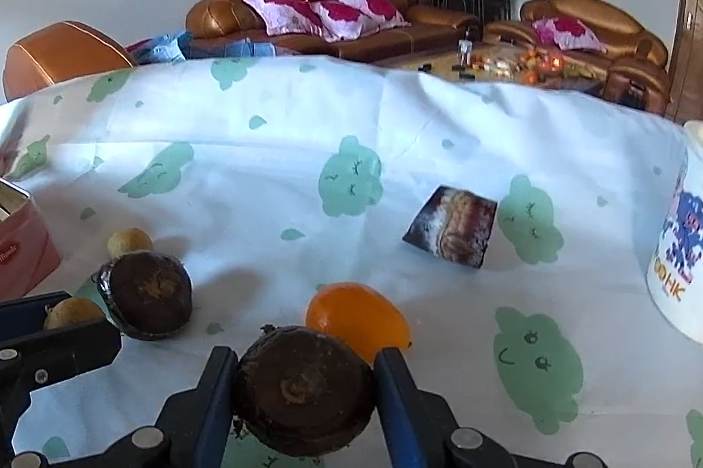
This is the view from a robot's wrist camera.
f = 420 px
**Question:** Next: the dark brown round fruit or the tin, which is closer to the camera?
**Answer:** The dark brown round fruit.

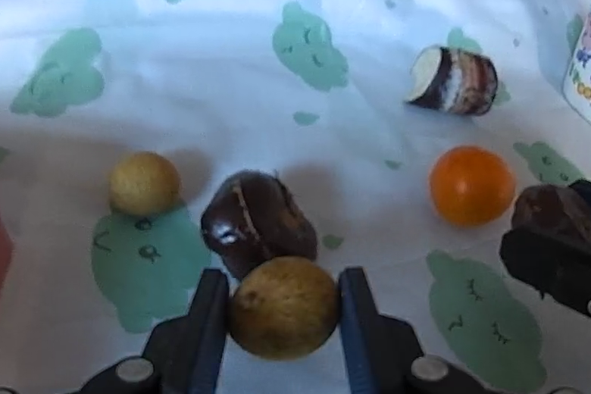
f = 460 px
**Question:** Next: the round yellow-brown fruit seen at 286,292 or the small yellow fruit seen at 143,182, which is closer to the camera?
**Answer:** The round yellow-brown fruit.

